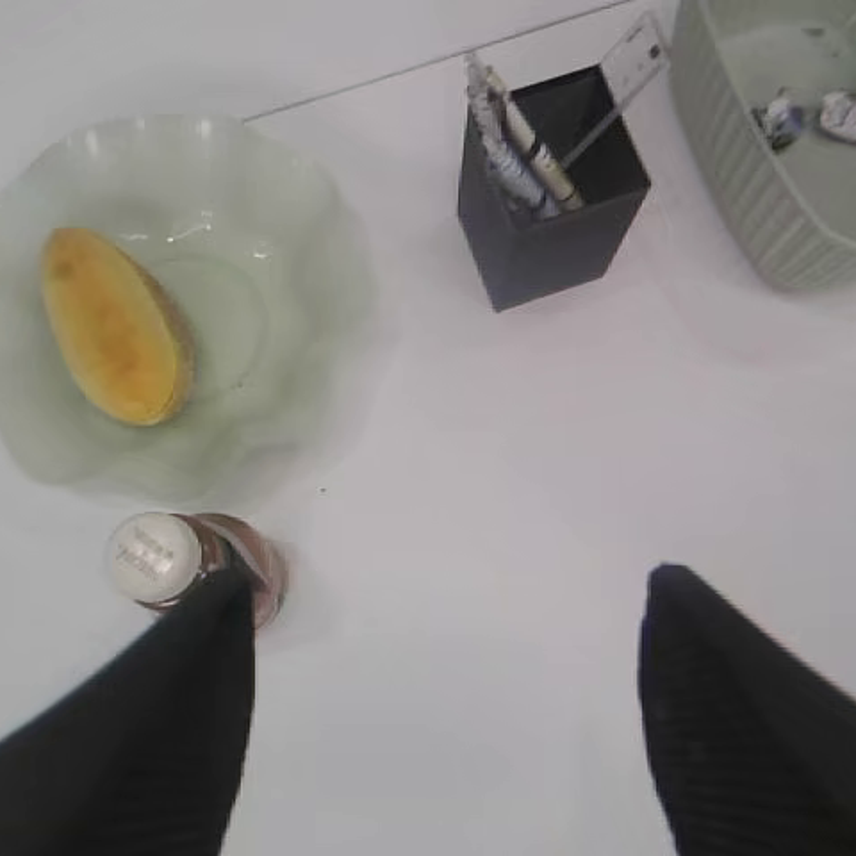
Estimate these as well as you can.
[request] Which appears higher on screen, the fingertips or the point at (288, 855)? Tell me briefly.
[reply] The fingertips are higher in the shot.
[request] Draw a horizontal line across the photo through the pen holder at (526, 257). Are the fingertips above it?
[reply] No.
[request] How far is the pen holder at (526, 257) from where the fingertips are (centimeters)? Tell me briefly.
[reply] Approximately 35.6 centimetres.
